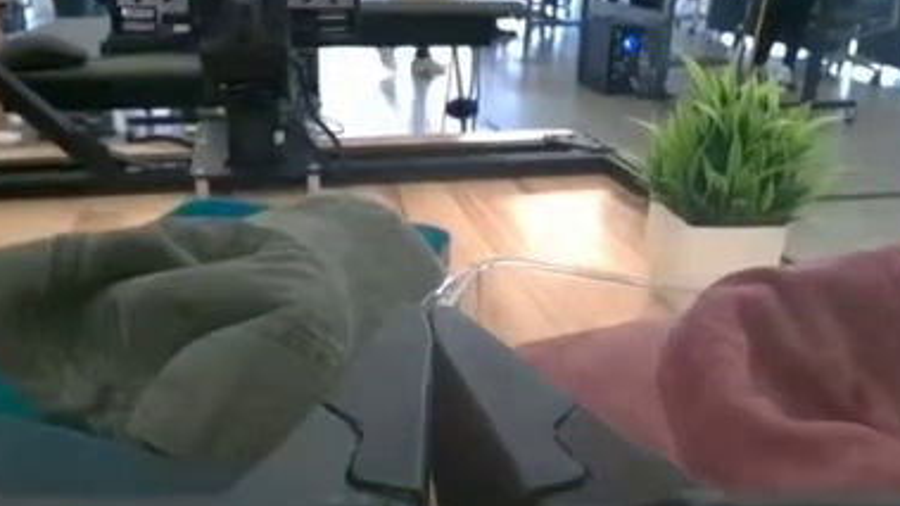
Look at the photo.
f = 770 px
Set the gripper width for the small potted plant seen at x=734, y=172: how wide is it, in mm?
Approximately 100 mm.

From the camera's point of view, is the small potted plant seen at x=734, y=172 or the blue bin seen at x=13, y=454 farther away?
The small potted plant.

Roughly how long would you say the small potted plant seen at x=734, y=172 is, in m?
Approximately 0.146 m.

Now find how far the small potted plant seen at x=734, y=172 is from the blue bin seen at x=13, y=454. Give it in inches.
Approximately 16.7 in.

